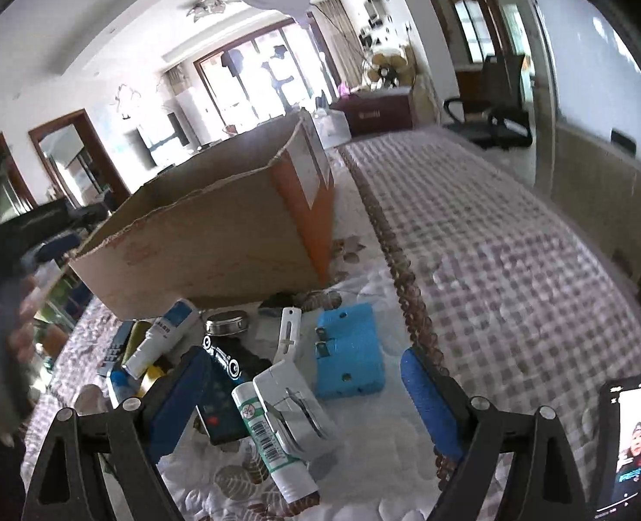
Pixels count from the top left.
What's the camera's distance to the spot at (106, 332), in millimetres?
The depth is 308mm.
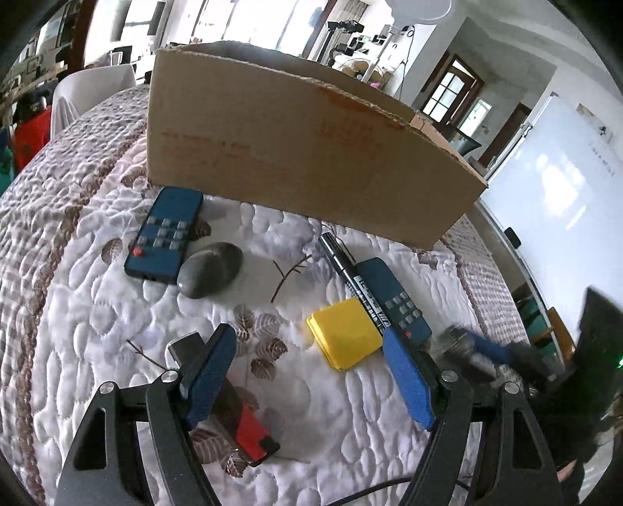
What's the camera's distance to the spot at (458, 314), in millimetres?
The depth is 244mm.
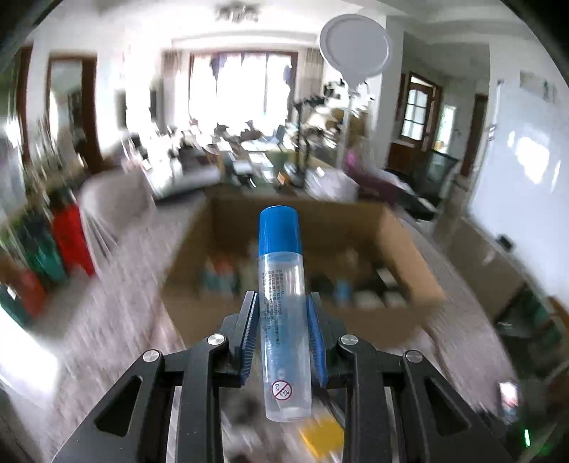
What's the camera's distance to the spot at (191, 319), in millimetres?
The depth is 209mm.
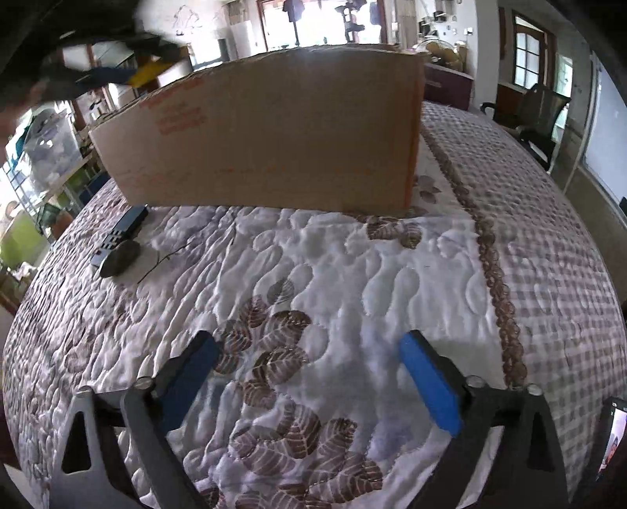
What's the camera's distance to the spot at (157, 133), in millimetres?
The depth is 152mm.
